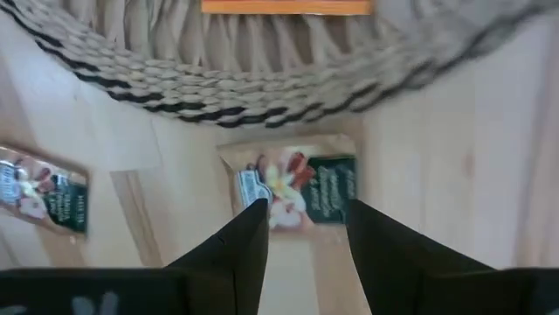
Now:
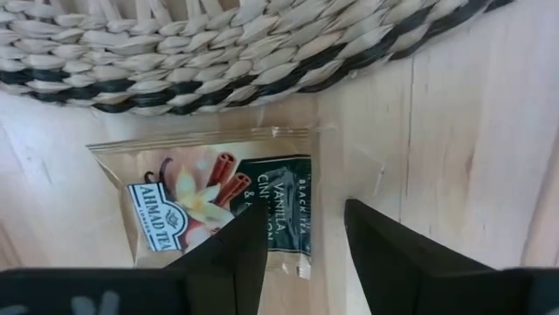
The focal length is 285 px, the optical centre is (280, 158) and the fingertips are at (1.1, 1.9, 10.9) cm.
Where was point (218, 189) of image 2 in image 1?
[293, 176]
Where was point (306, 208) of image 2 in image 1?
[353, 193]
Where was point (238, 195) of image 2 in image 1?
[305, 181]
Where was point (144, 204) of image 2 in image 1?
[245, 185]
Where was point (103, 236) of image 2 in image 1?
[215, 207]
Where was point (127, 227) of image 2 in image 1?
[232, 201]
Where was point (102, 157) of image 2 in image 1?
[223, 154]
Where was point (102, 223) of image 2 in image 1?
[216, 198]
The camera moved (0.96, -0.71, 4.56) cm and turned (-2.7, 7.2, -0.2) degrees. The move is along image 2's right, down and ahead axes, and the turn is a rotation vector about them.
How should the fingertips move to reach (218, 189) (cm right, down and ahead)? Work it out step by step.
Same point in image 1: (293, 176)
Lens distortion: small
With the camera's turn undone = (293, 176) rotated by (2.7, -7.2, 0.2) degrees = (257, 163)
Disparity in x = 257 − 218 = 39 px
Pixels from centre = 257 − 280 = -23 px
Depth = (focal length × move right − pixels from centre × move ahead) ÷ disparity = (285 × 0.96 − (-23) × 4.56) ÷ 39 = (273.6 − (-104.88)) ÷ 39 = 378.48 ÷ 39 = 9.7 cm
Right of the camera = (x − centre x) × depth ÷ focal length = (218 − 280) × 9.7 ÷ 285 = -2.1 cm
Down from the camera = (y − centre y) × depth ÷ focal length = (189 − 158) × 9.7 ÷ 285 = 1.1 cm
From the fingertips = (right, down, depth) − fingertips = (-2.1, 1.1, 9.7) − (1.1, 1.9, 10.9) = (-3.2, -0.8, -1.2) cm
Between the fingers? maybe
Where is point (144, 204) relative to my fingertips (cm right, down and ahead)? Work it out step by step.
Same point in image 1: (245, 185)
Lens distortion: small
With the camera's turn undone = (245, 185) rotated by (2.7, -7.2, 0.2) degrees = (208, 172)
Disparity in x = 208 − 144 = 64 px
Pixels from centre = 208 − 280 = -72 px
Depth = (focal length × move right − pixels from centre × move ahead) ÷ disparity = (285 × 0.96 − (-72) × 4.56) ÷ 64 = (273.6 − (-328.32)) ÷ 64 = 601.92 ÷ 64 = 9.4 cm
Right of the camera = (x − centre x) × depth ÷ focal length = (144 − 280) × 9.4 ÷ 285 = -4.5 cm
Down from the camera = (y − centre y) × depth ÷ focal length = (204 − 158) × 9.4 ÷ 285 = 1.5 cm
From the fingertips = (right, down, depth) − fingertips = (-4.5, 1.5, 9.4) − (1.1, 1.9, 10.9) = (-5.6, -0.4, -1.5) cm
Between the fingers? no
